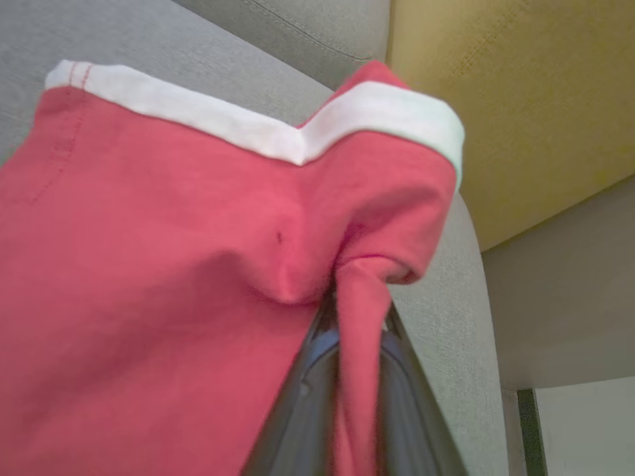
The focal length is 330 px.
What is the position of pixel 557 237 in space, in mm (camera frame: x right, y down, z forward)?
(365, -2, 459)

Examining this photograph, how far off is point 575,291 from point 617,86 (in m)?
0.268

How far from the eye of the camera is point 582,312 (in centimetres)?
40.3

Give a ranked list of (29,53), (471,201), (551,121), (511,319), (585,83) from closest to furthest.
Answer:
1. (29,53)
2. (585,83)
3. (551,121)
4. (471,201)
5. (511,319)

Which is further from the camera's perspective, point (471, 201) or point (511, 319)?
point (511, 319)

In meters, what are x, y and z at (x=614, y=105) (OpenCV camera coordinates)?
(0.307, -0.140, 0.310)

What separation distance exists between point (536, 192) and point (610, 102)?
0.438 ft

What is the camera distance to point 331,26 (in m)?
0.415

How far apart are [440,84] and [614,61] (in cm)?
16.4

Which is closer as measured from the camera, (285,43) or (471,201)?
(285,43)

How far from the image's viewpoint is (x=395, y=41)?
0.465m

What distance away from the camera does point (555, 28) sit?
10.98 inches

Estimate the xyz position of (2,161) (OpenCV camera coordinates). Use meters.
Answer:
(-0.131, -0.032, 0.147)

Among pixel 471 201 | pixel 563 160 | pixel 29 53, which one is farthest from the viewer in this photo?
pixel 471 201

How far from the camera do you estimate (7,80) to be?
0.548ft

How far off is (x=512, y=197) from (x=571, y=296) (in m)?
0.168

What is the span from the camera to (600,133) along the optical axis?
337 millimetres

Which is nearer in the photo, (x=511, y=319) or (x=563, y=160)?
(x=563, y=160)

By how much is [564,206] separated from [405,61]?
297 millimetres

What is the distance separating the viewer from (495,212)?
456 millimetres

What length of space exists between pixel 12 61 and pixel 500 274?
61.2 centimetres

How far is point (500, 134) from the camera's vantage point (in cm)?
36.3

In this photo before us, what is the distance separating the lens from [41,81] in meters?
0.176
